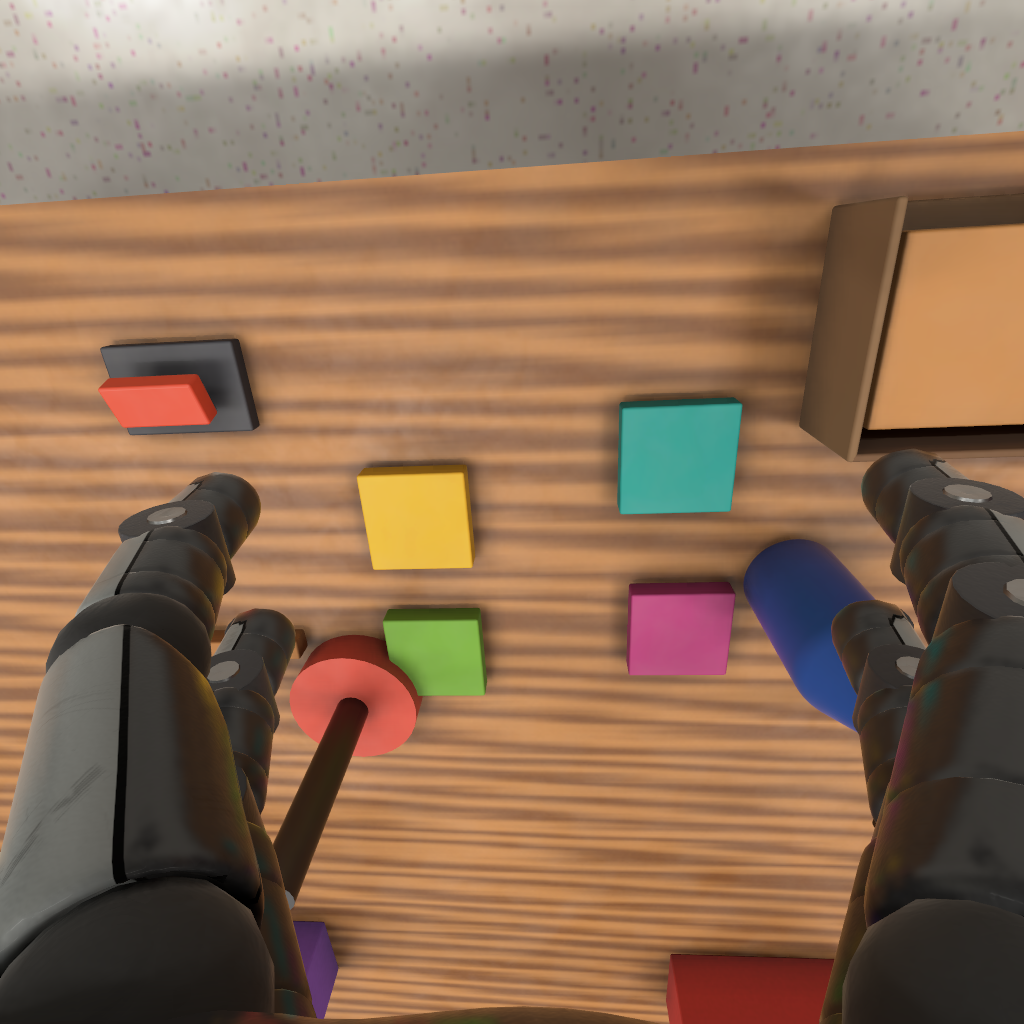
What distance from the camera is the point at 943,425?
1.039 feet

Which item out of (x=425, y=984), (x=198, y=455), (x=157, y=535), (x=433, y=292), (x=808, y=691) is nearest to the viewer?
(x=157, y=535)

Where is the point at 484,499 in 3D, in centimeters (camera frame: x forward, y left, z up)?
(41.7, 2.0, 0.9)

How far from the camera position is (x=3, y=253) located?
0.365 m

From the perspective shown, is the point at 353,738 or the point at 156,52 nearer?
the point at 353,738

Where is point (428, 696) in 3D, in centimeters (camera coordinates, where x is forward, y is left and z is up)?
(49.7, 7.2, -15.9)

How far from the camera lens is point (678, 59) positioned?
90.4cm

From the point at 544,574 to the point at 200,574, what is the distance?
356 mm

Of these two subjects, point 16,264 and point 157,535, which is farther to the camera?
point 16,264

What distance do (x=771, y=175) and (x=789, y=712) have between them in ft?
1.310

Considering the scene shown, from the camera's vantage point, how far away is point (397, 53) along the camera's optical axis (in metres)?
0.922

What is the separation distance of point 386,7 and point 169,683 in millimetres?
1170

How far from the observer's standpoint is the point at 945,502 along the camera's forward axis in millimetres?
94

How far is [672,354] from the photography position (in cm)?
36.7

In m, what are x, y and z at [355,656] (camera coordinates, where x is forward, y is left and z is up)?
(0.450, 0.122, -0.113)

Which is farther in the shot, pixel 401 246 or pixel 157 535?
pixel 401 246

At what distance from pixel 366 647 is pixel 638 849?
13.45 inches

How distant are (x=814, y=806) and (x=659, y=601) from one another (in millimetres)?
282

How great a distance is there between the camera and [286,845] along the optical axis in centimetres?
34.9

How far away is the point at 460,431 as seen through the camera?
0.397 m

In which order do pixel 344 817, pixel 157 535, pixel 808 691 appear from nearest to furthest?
1. pixel 157 535
2. pixel 808 691
3. pixel 344 817

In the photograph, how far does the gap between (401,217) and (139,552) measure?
12.19 inches

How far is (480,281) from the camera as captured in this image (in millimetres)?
356
